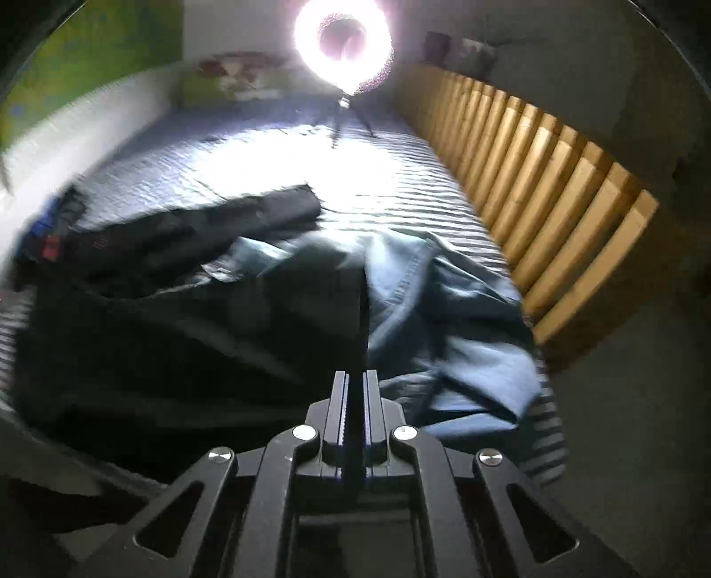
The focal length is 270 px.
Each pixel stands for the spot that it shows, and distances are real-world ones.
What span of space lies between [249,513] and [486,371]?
0.222 meters

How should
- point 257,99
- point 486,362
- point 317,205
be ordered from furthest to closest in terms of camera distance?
point 257,99 > point 317,205 > point 486,362

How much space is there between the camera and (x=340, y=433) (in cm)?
7.5

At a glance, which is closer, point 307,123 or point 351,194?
point 351,194

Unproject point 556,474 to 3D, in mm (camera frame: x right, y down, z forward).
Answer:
(246, 205, 218)

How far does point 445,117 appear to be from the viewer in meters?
0.629

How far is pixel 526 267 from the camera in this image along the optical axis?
0.390 m

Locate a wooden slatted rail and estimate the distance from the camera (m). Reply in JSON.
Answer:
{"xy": [556, 200], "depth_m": 0.315}

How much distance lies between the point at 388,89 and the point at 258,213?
3.773ft

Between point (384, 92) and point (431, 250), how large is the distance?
1.273m

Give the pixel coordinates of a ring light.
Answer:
[342, 45]

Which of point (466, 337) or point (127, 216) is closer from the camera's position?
point (466, 337)

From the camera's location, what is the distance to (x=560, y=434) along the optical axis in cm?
25.0

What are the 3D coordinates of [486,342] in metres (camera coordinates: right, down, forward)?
(0.129, 0.035, 0.246)

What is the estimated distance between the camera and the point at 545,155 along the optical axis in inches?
12.16

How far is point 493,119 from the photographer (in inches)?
16.71

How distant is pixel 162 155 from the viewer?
662 mm

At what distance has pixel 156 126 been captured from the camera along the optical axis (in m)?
0.954

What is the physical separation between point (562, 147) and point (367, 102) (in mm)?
1112
